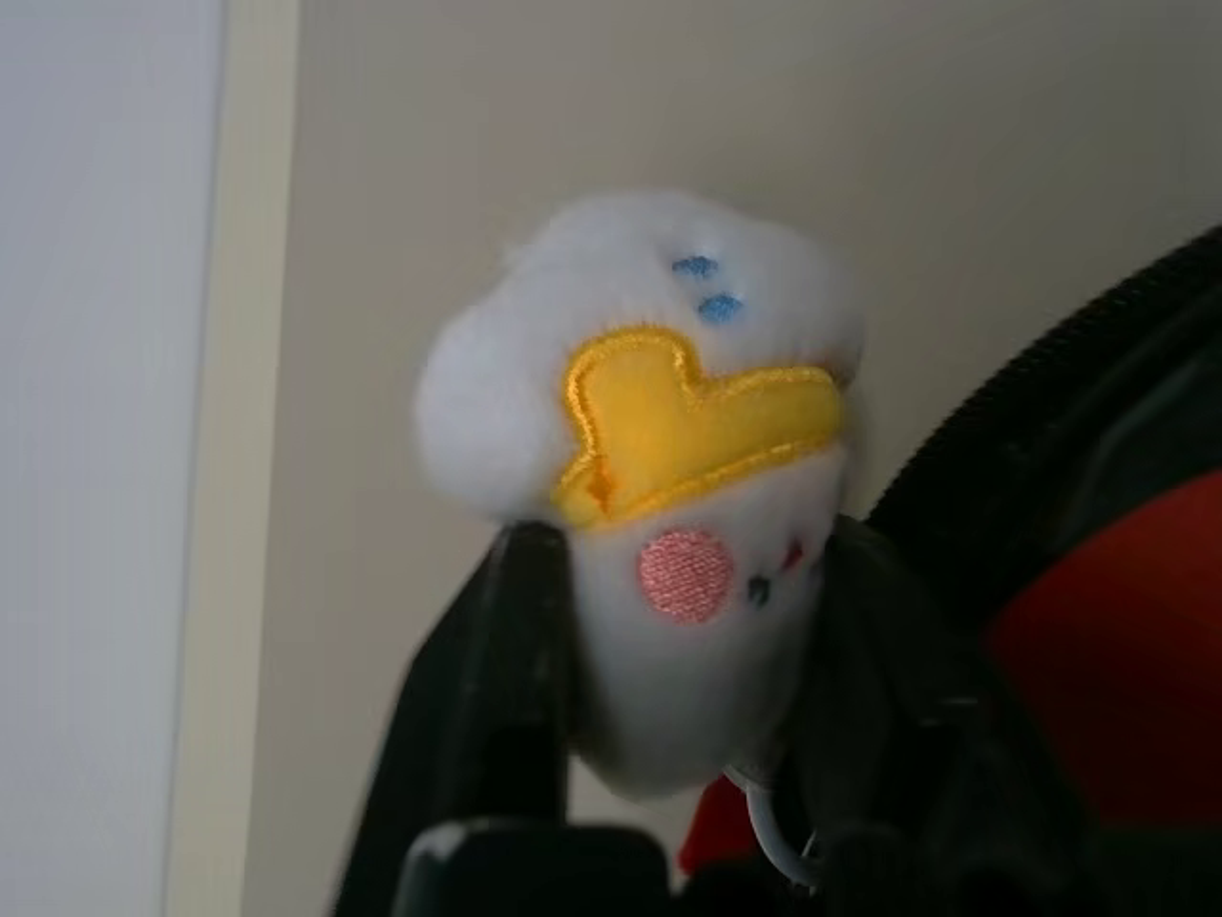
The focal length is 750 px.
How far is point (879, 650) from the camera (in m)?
0.070
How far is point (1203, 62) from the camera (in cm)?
8.5
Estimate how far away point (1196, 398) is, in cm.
8.3
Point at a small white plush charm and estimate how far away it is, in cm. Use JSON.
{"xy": [638, 396], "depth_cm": 7.7}
